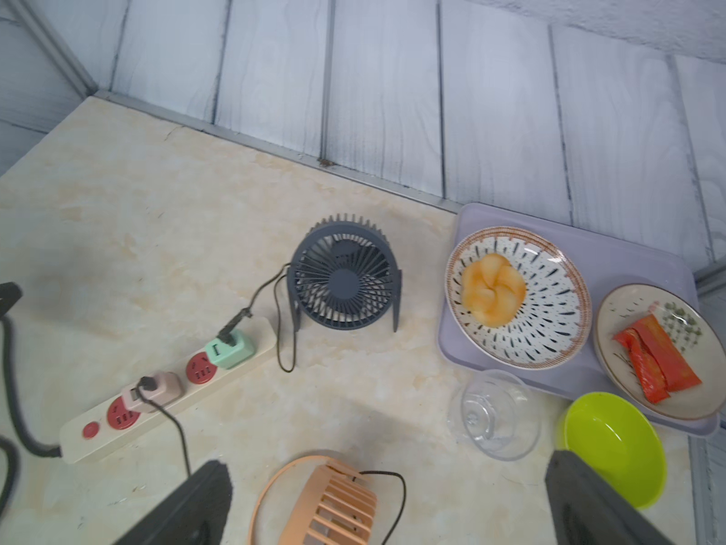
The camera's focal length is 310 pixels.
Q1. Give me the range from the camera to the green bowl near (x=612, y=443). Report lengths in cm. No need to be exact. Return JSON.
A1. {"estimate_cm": 36}

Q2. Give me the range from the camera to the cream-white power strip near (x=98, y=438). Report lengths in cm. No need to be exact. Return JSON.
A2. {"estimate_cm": 35}

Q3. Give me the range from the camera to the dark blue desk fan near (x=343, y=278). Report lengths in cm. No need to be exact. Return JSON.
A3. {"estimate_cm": 36}

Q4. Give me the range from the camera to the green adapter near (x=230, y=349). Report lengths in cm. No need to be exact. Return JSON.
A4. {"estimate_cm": 34}

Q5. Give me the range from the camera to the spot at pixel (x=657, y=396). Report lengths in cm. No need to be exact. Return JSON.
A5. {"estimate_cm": 37}

